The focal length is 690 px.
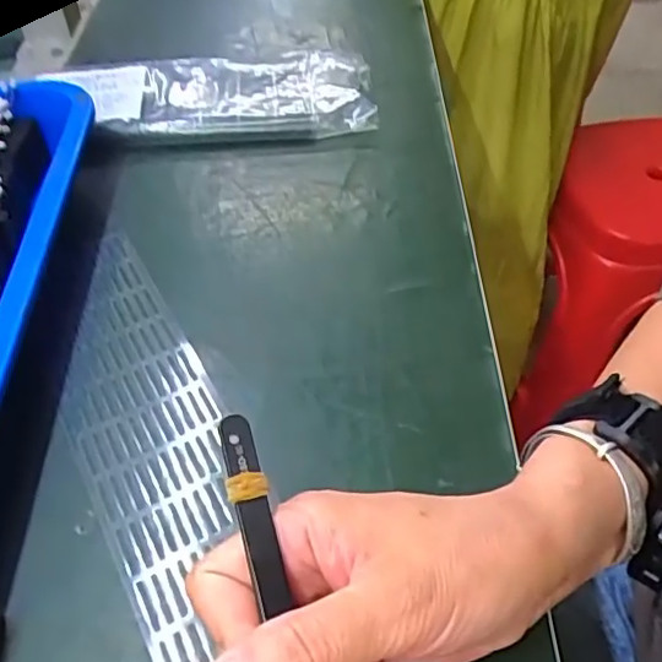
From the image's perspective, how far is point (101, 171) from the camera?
0.456m

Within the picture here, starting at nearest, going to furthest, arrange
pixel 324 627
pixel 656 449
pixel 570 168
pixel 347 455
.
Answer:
pixel 324 627 → pixel 656 449 → pixel 347 455 → pixel 570 168

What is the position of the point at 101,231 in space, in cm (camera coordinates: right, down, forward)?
(-13.8, -6.0, 41.8)

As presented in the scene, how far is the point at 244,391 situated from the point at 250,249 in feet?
0.315

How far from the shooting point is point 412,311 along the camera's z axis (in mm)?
373

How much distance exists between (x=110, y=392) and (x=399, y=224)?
0.630 ft

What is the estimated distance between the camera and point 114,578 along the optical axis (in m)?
0.279

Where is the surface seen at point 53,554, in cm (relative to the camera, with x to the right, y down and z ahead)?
(-11.4, 9.2, 28.4)

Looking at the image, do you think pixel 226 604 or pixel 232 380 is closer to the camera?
pixel 226 604

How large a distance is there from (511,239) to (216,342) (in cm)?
54.2

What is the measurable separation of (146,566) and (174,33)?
74.1 cm

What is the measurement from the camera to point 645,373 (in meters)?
0.319

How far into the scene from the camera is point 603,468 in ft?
0.842

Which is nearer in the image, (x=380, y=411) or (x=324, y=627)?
(x=324, y=627)

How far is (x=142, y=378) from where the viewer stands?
34.8 centimetres

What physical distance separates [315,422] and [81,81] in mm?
329

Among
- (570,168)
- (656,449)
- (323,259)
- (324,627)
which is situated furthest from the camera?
(570,168)

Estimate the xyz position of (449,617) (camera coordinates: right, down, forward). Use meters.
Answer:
(0.035, 0.085, 0.206)

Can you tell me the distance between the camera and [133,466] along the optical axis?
1.033 feet

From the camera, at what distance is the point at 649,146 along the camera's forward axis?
1058mm

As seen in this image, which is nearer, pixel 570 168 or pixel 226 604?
pixel 226 604

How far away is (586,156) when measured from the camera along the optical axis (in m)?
0.992

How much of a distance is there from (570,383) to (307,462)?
2.498ft
